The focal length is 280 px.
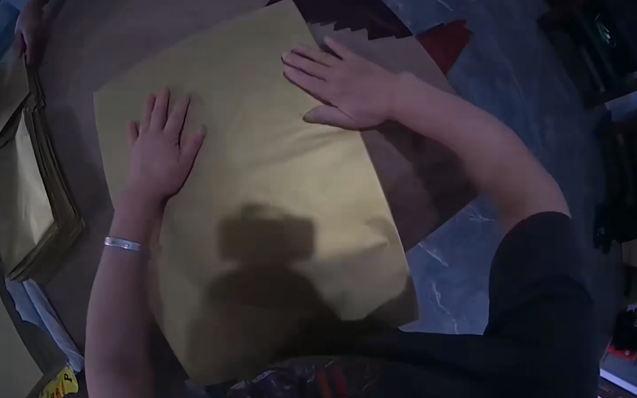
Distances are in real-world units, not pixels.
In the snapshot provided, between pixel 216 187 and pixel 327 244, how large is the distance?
156mm

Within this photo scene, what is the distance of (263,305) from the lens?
1.103 feet

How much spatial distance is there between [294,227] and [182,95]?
0.763 feet

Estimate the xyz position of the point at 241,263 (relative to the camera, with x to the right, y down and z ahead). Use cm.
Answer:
(-9.7, 8.0, 32.9)

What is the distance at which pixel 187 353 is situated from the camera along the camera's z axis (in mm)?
313

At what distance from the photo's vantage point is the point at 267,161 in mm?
331

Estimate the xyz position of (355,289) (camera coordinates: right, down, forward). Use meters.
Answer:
(0.049, 0.117, 0.342)

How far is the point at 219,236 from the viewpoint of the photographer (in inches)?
12.80

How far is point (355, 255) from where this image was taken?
13.31 inches

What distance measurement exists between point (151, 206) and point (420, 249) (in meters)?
0.840

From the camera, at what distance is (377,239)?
33.8 cm

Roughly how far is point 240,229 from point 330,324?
6.97 inches

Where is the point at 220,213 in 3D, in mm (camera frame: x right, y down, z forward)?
(-122, 17, 326)

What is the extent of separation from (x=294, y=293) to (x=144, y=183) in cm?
23.3

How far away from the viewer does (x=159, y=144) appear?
0.290 metres

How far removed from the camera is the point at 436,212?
1.148 feet

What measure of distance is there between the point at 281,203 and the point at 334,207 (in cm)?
6.5

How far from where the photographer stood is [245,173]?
1.081 ft
